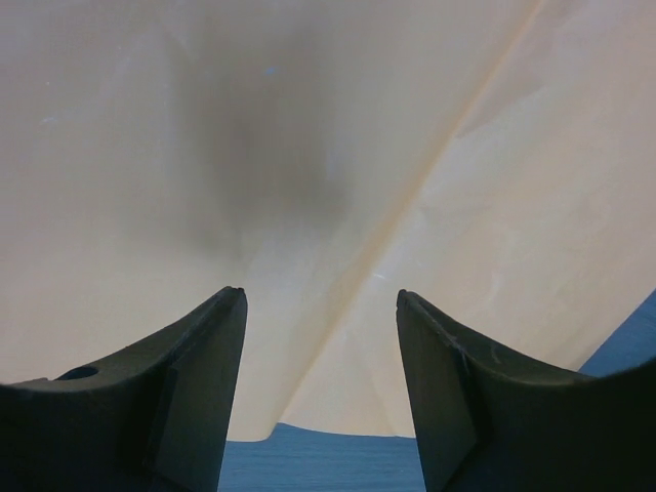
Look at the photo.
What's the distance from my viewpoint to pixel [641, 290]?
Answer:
~329 millimetres.
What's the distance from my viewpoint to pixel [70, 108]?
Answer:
~136 millimetres.
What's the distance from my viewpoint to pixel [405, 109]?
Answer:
~175 millimetres.
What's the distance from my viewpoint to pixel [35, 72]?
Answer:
~128 millimetres.
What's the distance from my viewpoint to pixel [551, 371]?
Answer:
~74 millimetres.
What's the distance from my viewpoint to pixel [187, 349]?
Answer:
~88 millimetres.
